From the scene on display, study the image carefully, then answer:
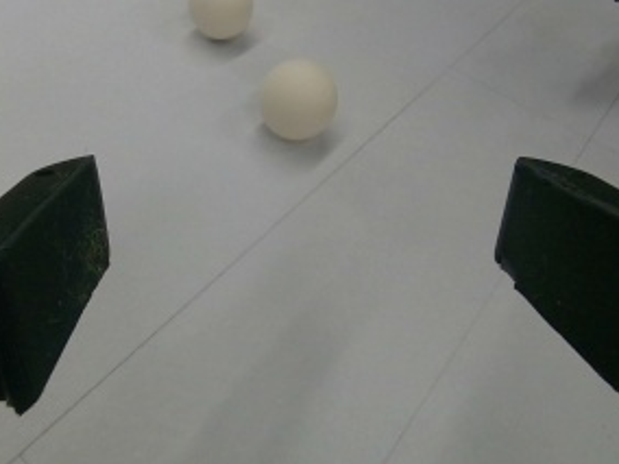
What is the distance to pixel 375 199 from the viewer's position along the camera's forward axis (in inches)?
9.28

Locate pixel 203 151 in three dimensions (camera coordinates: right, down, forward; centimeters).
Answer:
(-5.4, -4.1, 23.7)

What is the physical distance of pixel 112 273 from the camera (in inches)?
7.49

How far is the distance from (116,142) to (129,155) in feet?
0.039

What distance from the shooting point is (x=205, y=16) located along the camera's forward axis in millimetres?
271

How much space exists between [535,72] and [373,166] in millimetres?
154

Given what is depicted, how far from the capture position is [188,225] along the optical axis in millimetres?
210

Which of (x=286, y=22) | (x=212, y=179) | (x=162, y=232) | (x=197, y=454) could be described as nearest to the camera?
(x=197, y=454)

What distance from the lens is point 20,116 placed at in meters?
0.233

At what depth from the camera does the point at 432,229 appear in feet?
0.755

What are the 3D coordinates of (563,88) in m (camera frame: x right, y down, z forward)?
(0.163, -0.093, 0.316)

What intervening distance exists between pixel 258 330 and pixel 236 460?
1.88 inches

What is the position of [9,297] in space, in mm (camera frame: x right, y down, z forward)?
(-43, 9, 64)

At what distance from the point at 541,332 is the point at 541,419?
0.122 feet

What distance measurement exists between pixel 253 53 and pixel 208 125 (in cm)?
7.2

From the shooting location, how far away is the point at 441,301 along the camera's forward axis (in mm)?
208

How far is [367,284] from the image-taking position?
0.207 metres

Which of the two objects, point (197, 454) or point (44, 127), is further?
point (44, 127)

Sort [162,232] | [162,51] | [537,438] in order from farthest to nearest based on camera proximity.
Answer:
[162,51] → [162,232] → [537,438]

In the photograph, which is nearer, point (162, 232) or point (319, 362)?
point (319, 362)

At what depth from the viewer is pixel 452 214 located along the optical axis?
0.780 ft

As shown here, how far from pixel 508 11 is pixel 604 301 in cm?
35.5

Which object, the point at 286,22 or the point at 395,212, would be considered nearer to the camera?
the point at 395,212
